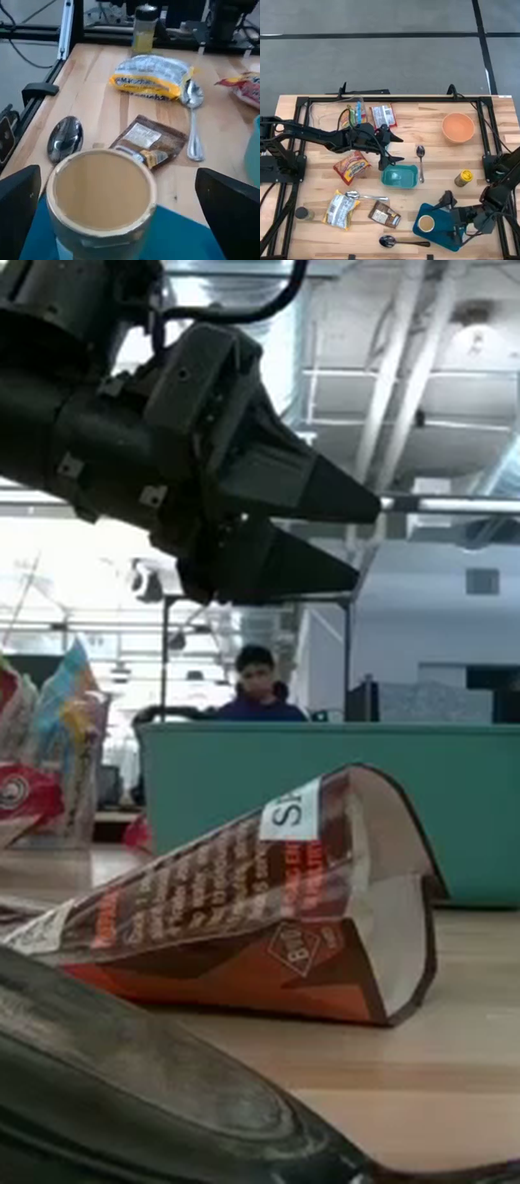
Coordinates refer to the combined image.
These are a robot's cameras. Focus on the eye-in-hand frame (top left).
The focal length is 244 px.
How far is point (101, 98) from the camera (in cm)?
41.5
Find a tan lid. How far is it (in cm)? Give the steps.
Pixel: (101, 196)
Edge pixels: (47, 192), (155, 192)
Span in the image = 155 − 47 = 108 px
Physical span ≈ 5.5 cm
Depth = focal length × physical span / span in the image = 244 × 5.5 / 108 = 12.4 cm
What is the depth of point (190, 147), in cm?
32.0
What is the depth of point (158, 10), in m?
0.49
